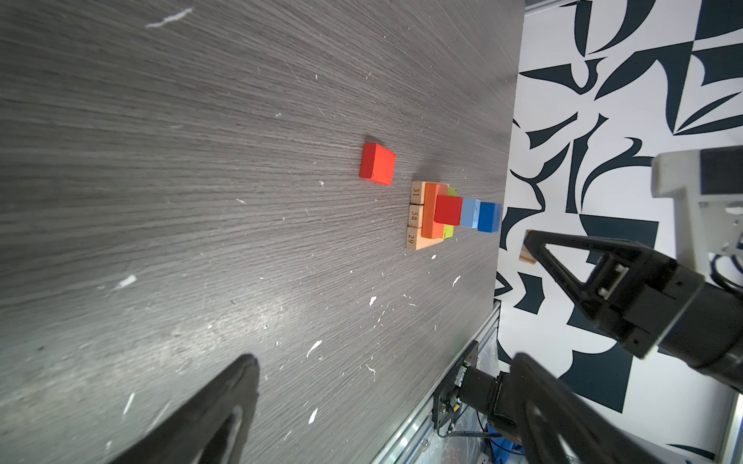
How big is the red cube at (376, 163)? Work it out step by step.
True size ≈ 3.1 cm
Endpoints: (361, 161), (394, 166)
Size in the image = √((394 - 361)² + (166 - 161)²) = 33 px
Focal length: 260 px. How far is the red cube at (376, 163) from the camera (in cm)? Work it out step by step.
Distance = focal length · true size / size in the image = 260 · 3.1 / 33 = 24.4 cm
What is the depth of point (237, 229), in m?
0.154
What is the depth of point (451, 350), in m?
0.478
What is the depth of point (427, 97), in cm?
30.7
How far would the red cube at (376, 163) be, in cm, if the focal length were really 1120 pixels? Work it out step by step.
Distance = focal length · true size / size in the image = 1120 · 3.1 / 33 = 105.2 cm
